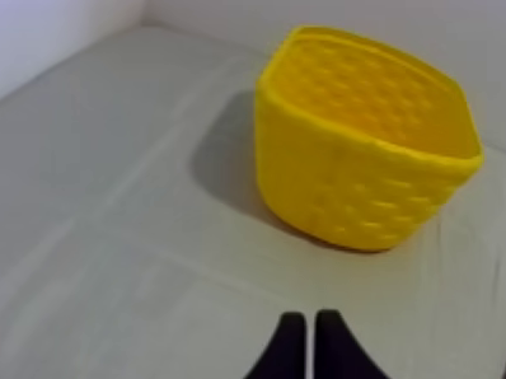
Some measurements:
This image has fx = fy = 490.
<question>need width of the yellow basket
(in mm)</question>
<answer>Around 173mm</answer>
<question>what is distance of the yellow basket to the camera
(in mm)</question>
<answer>Around 347mm</answer>
